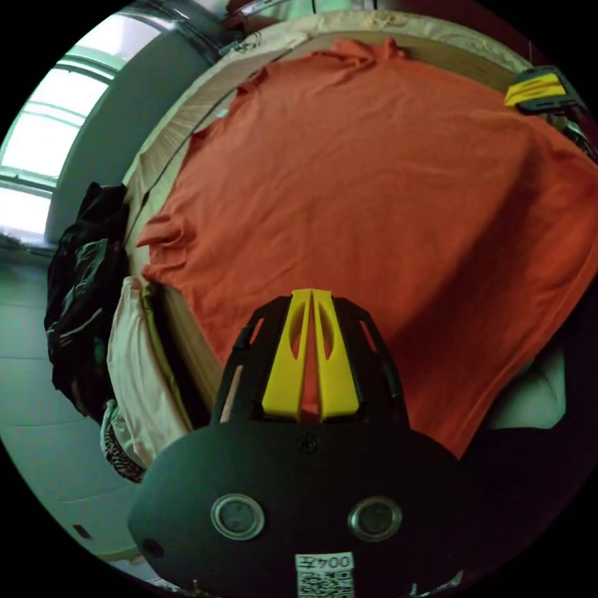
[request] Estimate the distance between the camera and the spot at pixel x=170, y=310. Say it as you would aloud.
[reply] Seventeen inches.
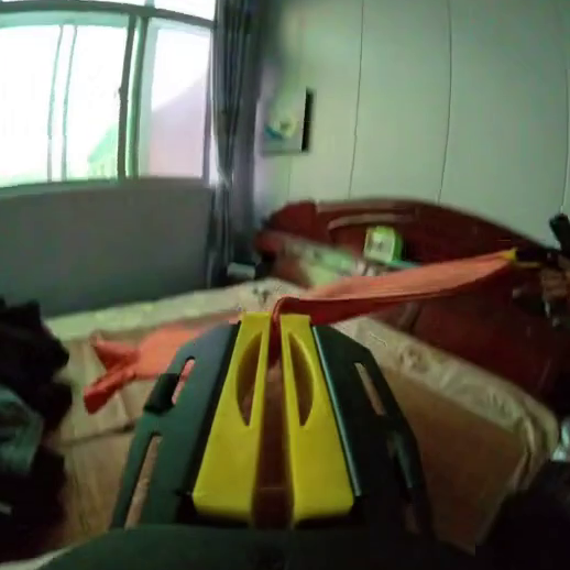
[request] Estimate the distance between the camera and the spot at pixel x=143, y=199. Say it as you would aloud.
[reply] Eighty-nine inches.
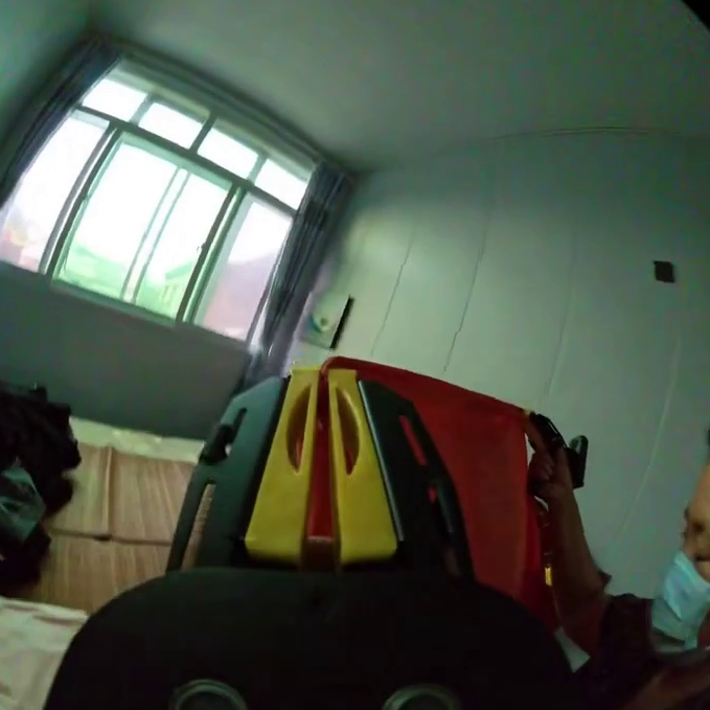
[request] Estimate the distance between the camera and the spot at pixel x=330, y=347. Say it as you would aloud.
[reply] Ninety-nine inches.
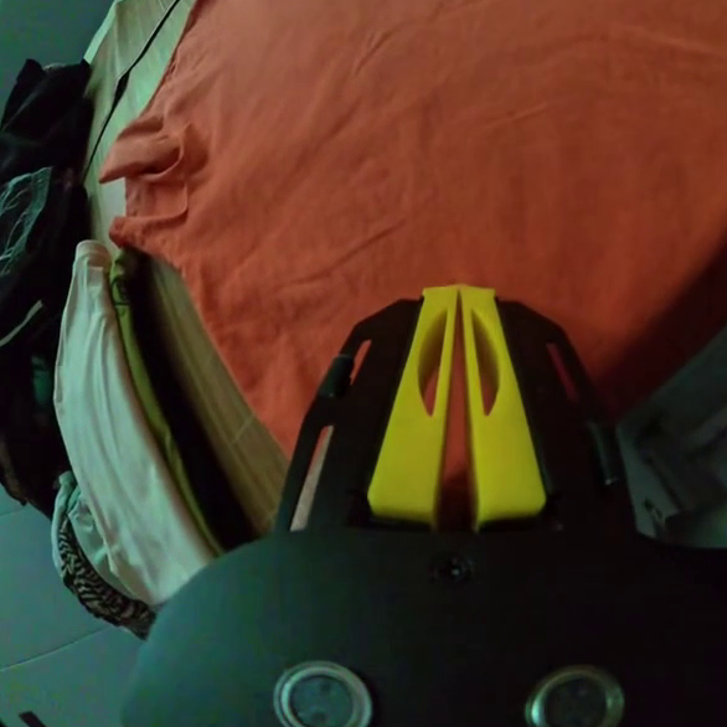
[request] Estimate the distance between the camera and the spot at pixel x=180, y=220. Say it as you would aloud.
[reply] Fifteen inches.
